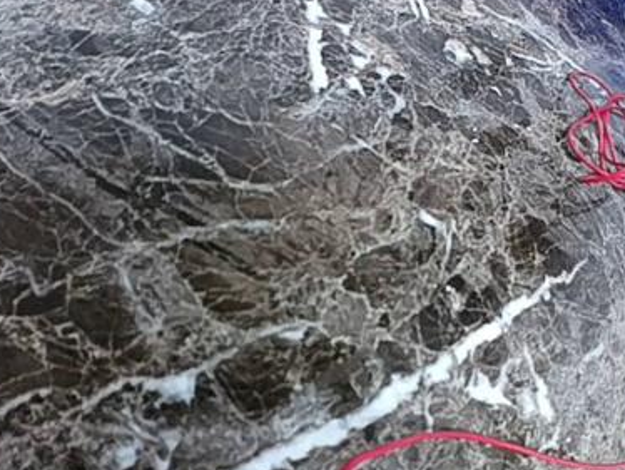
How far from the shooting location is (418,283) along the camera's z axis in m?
0.164

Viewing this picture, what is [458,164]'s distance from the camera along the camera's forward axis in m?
0.192

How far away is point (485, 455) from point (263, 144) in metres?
0.111

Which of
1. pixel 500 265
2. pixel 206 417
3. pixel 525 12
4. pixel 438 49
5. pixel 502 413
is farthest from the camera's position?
pixel 525 12

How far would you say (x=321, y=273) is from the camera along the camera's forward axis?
0.148m

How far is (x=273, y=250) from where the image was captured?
0.143 metres

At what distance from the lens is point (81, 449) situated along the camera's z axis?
4.10 inches

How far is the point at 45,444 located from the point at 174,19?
0.379 feet

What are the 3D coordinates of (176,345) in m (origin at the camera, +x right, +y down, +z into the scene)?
(-0.030, 0.024, 0.122)

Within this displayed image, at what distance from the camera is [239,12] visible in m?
0.165

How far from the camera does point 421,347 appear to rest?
15.8 centimetres

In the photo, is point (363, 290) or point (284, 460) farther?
point (363, 290)

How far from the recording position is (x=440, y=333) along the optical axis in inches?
6.41

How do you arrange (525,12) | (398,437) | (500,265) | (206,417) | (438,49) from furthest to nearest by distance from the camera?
(525,12) → (438,49) → (500,265) → (398,437) → (206,417)

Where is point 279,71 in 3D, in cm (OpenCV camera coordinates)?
(-0.9, -4.8, 16.4)

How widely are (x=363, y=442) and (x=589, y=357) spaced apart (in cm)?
11.3

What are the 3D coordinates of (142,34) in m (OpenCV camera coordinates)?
(-0.045, -0.055, 0.144)

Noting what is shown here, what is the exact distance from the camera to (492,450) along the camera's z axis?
159mm

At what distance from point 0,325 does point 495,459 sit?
14.1 centimetres

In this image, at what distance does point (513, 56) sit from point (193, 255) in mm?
182

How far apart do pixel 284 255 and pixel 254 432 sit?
0.147ft

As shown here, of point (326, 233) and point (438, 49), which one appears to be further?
point (438, 49)

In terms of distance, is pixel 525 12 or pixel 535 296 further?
pixel 525 12
